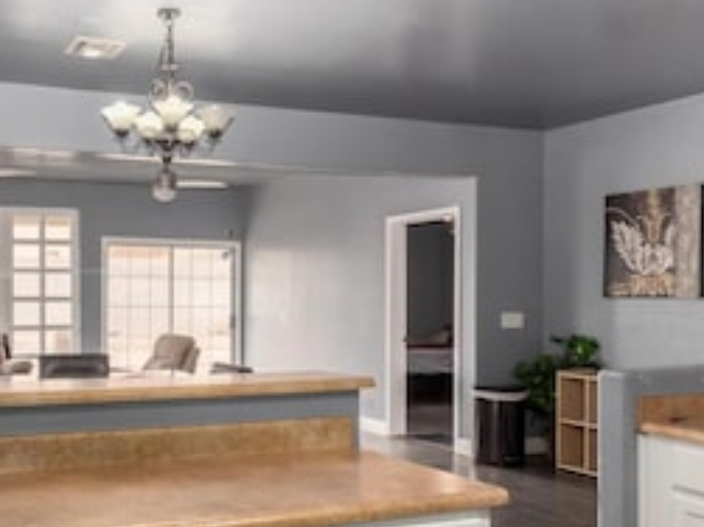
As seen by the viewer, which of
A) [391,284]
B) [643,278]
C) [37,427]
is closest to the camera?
[37,427]

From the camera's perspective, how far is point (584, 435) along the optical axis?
6.50 metres

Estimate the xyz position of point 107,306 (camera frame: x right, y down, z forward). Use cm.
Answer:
(-264, 47, 928)

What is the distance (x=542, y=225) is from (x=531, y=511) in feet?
8.85

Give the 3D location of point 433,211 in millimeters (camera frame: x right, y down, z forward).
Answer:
(611, -410, 7561)

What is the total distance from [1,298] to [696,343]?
20.4 feet

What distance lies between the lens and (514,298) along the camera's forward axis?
721 centimetres

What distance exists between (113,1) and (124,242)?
19.5 feet

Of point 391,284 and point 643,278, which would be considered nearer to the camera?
point 643,278

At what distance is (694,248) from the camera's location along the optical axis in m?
6.14

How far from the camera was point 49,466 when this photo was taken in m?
1.95

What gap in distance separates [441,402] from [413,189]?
3377mm

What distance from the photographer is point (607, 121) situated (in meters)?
6.83

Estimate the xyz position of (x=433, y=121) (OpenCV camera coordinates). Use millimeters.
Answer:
(547, -1028, 6847)

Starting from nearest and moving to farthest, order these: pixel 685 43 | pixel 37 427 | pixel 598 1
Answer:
pixel 37 427, pixel 598 1, pixel 685 43

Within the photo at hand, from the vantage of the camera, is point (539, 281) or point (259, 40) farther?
point (539, 281)

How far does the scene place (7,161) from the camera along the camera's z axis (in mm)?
7155

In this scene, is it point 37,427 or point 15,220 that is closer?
point 37,427

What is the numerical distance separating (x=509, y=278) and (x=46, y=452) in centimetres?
556

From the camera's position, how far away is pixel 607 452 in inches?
121

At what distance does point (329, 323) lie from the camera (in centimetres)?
888

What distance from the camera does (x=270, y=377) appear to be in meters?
2.36

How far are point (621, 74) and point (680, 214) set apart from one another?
1179 mm
